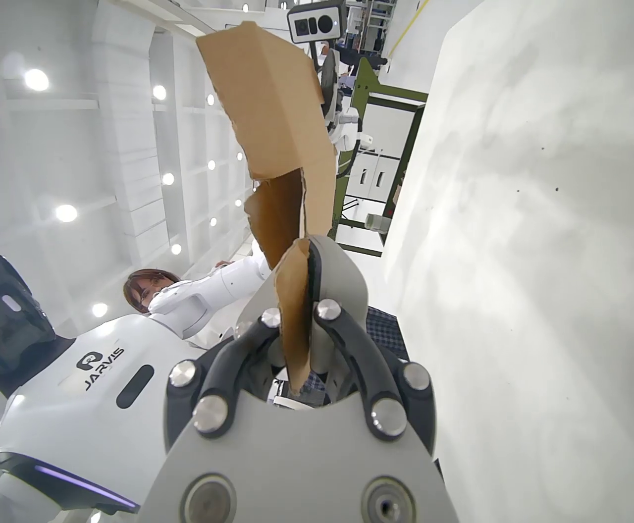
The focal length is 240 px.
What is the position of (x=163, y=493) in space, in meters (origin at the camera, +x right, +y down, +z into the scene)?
(-0.030, 0.049, 0.042)

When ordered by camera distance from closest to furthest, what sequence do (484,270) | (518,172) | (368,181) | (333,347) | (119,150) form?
(333,347) < (518,172) < (484,270) < (368,181) < (119,150)

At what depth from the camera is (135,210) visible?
380.3cm

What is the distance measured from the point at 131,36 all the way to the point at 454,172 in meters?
4.823

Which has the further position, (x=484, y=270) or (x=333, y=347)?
(x=484, y=270)

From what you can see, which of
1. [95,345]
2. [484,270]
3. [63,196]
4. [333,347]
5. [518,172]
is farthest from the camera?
[63,196]

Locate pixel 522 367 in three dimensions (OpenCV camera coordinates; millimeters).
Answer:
(190, 109, 200)

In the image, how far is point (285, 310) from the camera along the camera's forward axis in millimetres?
85

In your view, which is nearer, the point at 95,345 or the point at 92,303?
the point at 95,345

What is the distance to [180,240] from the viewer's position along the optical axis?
4.776m

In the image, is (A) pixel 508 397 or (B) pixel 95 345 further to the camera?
(B) pixel 95 345

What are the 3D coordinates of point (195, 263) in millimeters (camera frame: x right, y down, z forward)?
(-2728, 362, 5414)

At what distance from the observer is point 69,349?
35.3 cm

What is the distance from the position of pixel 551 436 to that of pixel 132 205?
483.8cm

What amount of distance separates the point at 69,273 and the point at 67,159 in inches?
63.34

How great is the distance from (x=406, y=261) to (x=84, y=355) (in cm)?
60.6

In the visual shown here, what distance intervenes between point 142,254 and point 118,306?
1.028 metres

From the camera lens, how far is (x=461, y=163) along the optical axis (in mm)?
358

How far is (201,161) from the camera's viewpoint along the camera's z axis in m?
4.851

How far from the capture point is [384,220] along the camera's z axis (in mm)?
1149

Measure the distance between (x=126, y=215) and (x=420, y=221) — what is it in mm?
4664

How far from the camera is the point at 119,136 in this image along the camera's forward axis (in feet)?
10.866

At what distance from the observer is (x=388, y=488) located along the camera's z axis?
0.044m
